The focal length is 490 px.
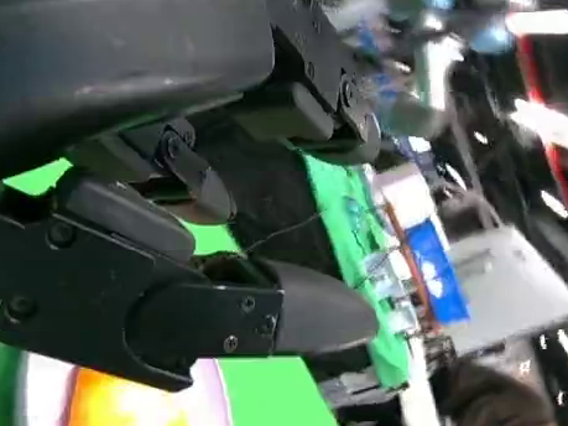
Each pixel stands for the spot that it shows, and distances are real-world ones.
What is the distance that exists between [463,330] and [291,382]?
0.92 meters

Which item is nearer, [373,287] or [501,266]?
[373,287]

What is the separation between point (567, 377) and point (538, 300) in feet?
13.21

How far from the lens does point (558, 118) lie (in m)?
5.02

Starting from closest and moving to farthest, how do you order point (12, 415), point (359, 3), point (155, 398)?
1. point (12, 415)
2. point (155, 398)
3. point (359, 3)

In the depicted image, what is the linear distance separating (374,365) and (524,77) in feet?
16.37

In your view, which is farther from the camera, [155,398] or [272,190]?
[272,190]

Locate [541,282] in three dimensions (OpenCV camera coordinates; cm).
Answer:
(73.6, 20.1, 138.6)

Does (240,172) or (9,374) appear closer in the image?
(9,374)

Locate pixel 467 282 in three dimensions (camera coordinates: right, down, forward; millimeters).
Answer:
(572, 220, 1523)

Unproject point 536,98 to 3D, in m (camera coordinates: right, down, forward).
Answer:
(2.660, -1.212, 5.102)

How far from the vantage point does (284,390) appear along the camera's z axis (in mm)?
561

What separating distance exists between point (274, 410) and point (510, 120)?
5504 mm

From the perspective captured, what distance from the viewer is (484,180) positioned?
18.000 feet

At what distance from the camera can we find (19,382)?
8.60 inches

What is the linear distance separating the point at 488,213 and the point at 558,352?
157.6 centimetres

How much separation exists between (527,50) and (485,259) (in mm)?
4360

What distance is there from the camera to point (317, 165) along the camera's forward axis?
921 millimetres

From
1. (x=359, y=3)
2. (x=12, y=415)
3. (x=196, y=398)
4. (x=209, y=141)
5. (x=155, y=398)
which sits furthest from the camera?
(x=359, y=3)

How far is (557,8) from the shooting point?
4.41 m

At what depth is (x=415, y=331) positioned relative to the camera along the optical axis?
1.12 meters

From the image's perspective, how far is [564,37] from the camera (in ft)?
14.84

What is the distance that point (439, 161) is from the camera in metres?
5.51
